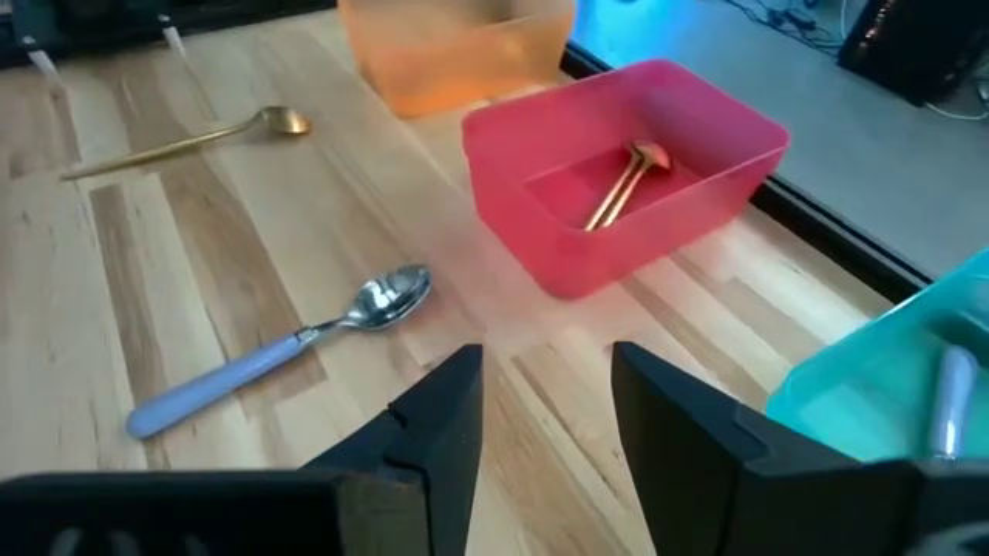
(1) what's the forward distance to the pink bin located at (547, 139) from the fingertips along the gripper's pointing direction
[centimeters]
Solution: 28.9cm
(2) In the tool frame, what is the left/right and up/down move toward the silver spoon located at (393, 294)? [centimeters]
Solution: 7.4cm left; 5.4cm down
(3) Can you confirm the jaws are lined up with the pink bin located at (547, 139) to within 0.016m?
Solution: no
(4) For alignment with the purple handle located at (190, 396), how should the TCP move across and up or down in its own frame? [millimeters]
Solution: 168mm left; 87mm down
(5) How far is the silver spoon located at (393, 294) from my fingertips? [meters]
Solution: 0.194m
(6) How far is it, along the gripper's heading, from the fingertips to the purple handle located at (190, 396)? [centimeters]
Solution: 11.7cm
